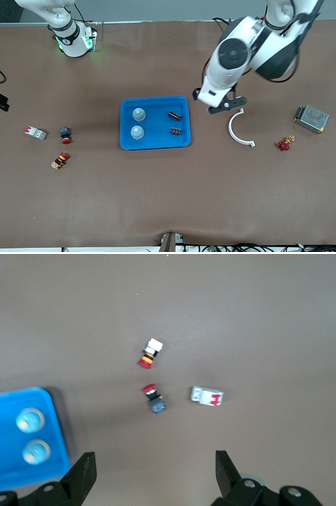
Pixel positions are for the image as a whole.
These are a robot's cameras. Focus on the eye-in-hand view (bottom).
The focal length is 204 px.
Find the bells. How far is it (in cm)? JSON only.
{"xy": [29, 420], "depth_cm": 53.3}
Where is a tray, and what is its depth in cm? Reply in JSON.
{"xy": [56, 432], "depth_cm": 55.0}
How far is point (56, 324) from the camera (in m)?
0.54
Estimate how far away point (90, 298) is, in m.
0.54
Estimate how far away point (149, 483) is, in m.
0.62
